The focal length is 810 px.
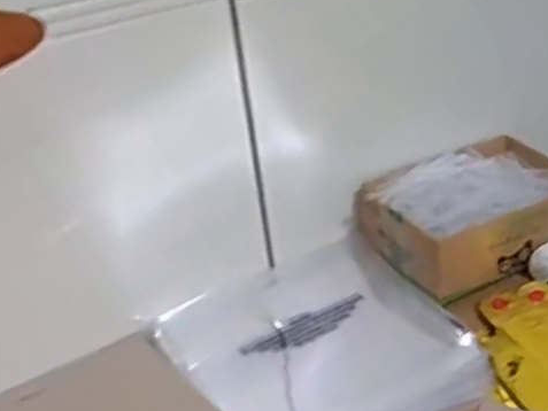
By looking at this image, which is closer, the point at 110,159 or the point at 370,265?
the point at 110,159

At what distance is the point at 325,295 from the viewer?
32.00 inches

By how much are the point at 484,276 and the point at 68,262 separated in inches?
13.68

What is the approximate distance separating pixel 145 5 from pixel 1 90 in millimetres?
123

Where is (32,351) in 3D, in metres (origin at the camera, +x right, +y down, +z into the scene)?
(-0.186, 0.119, 0.720)

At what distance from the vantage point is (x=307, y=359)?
2.781 feet

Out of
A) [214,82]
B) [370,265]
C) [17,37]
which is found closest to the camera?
[17,37]

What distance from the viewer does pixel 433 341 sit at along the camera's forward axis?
30.99 inches

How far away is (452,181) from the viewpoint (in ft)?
2.38

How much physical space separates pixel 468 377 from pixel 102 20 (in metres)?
0.40

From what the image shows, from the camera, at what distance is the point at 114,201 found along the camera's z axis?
0.71m

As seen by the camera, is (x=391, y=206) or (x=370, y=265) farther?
(x=370, y=265)

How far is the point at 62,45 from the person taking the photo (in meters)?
0.66

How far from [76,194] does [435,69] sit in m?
0.71

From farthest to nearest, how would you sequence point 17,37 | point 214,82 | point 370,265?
point 370,265, point 214,82, point 17,37

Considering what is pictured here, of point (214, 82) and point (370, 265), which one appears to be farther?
point (370, 265)

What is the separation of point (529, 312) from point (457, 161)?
0.17 m

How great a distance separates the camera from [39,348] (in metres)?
0.72

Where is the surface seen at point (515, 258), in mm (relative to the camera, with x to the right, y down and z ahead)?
(221, 49, 714)

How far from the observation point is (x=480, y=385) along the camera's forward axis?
618 millimetres

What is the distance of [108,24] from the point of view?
66.0 cm

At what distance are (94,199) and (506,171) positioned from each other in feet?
1.18

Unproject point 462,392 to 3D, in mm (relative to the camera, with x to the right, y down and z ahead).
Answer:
(151, 150, 632)
